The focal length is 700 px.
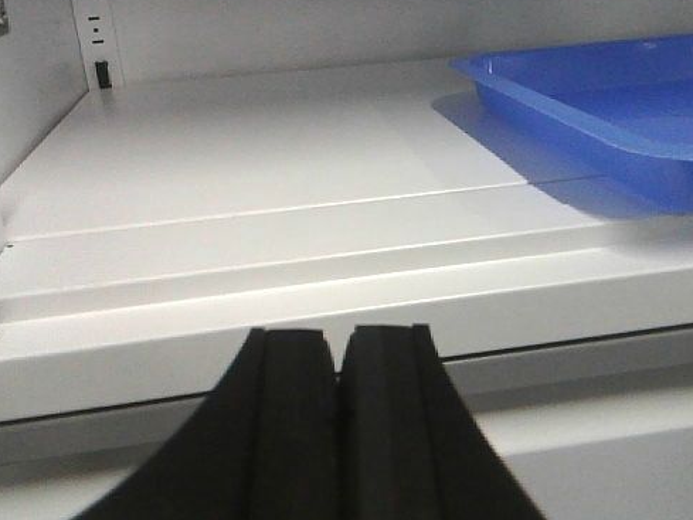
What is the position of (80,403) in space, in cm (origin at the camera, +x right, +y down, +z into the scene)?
(-8.8, 4.7, 23.6)

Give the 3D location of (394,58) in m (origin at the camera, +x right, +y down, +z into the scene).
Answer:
(0.045, -0.188, 0.642)

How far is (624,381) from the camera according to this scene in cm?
27.5

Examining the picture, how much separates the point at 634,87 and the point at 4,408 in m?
0.414

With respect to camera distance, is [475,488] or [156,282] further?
[156,282]

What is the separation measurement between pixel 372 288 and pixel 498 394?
6.5cm

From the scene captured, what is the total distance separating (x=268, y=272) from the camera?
0.254m

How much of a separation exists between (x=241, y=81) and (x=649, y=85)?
12.57 inches

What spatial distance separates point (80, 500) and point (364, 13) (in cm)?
49.1

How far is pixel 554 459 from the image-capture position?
0.269 meters

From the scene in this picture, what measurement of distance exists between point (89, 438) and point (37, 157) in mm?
223

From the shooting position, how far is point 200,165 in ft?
1.243

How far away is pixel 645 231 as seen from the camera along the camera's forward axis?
10.63 inches

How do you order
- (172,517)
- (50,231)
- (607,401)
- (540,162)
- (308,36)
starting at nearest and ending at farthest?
1. (172,517)
2. (607,401)
3. (50,231)
4. (540,162)
5. (308,36)

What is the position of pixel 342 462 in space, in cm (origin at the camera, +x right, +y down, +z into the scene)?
(-0.1, 2.4, 8.7)

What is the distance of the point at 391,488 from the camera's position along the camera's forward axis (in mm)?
79

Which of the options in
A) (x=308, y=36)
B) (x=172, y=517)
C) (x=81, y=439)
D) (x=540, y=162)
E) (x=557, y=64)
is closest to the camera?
(x=172, y=517)

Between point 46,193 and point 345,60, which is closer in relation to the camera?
point 46,193

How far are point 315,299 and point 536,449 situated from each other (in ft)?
0.327

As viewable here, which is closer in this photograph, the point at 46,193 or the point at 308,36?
the point at 46,193

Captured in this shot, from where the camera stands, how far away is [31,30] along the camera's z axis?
45.0 cm

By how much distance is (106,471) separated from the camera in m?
0.253

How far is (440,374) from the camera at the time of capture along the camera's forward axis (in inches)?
4.06
